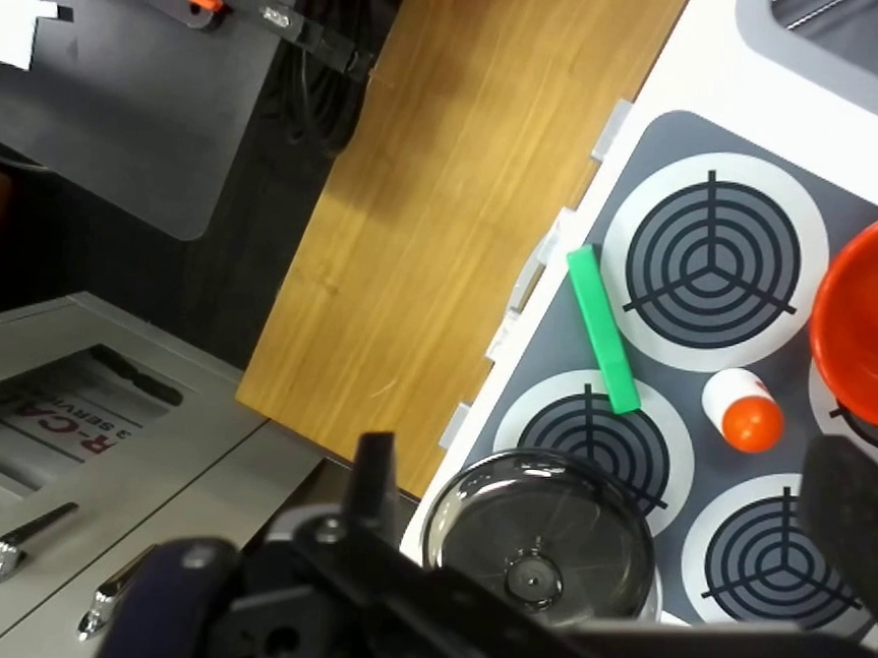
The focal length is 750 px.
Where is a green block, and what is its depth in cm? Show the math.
Location: (603, 331)
Opposite edges: (577, 249), (627, 413)
Apparent span = √((627 - 577)² + (413 - 249)²) = 171 px
Actual span ≈ 9.1 cm
Distance from the camera = focal length · actual span / apparent span = 750 · 9.1 / 171 = 39.9 cm
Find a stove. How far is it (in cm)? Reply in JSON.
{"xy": [714, 468], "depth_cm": 43.1}
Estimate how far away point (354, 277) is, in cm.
96.5
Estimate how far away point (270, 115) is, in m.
0.606
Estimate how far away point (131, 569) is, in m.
0.788
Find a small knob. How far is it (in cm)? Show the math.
Location: (534, 580)
Opposite edges: (514, 562), (553, 601)
Apparent span = √((553 - 514)² + (601 - 562)²) = 55 px
Actual span ≈ 2.7 cm
Distance from the camera = focal length · actual span / apparent span = 750 · 2.7 / 55 = 36.8 cm
